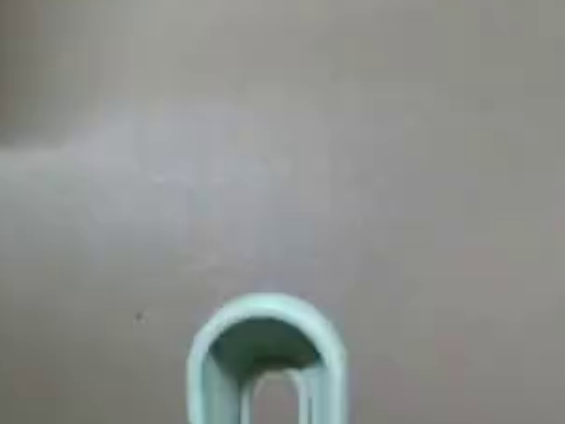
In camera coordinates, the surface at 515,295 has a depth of 237 millimetres.
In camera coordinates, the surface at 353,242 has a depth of 248 millimetres.
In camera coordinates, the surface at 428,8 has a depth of 272 millimetres.
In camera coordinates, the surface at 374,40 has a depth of 270 millimetres.
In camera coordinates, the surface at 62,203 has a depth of 264 millimetres.
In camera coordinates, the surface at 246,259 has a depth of 250 millimetres.
